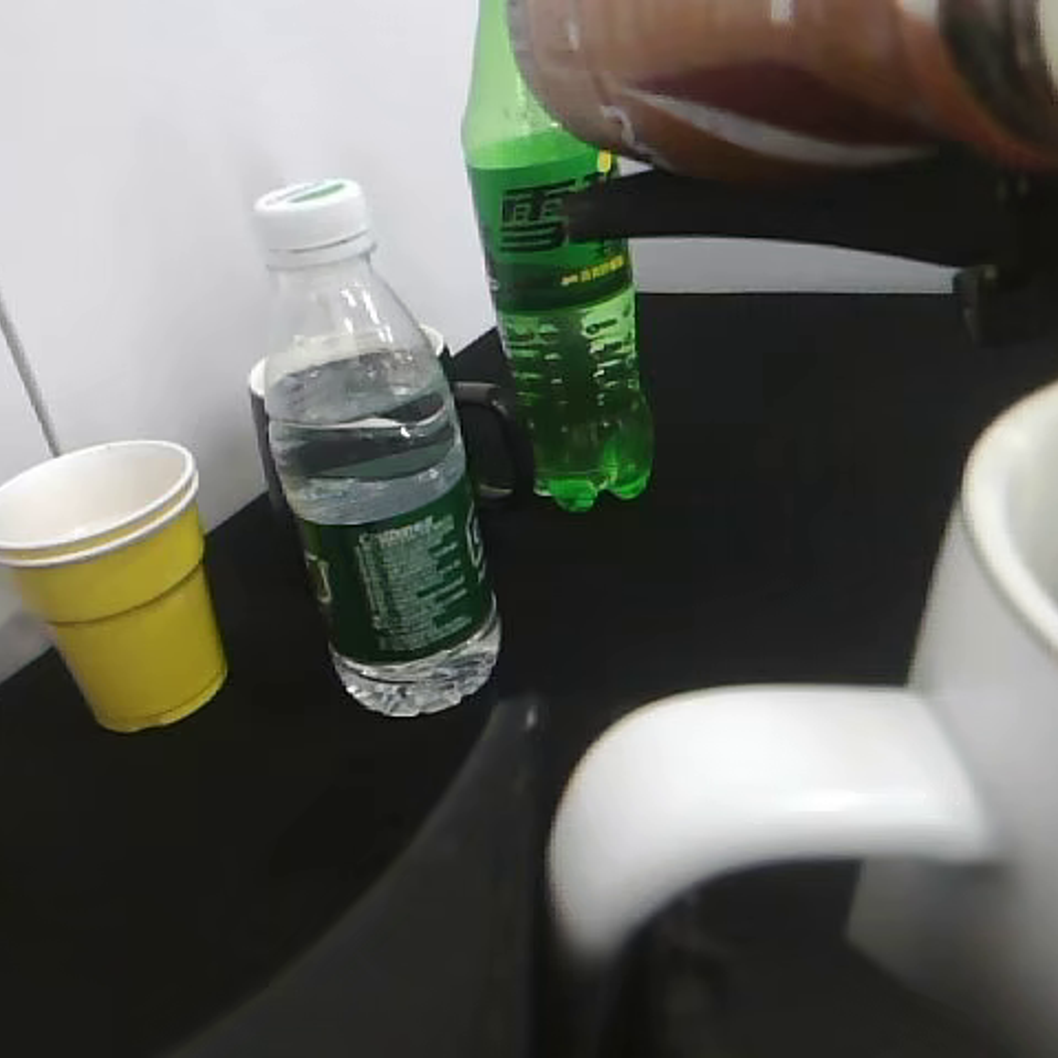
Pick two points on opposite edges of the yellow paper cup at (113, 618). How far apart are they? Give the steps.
Real span ≈ 10.4 cm
Opposite edges: (72, 453), (141, 729)
Span in pixels = sqrt((141 - 72)^2 + (729 - 453)^2) = 284 px
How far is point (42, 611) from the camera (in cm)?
35.9
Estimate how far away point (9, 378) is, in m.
0.420
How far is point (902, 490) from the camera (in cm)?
45.8
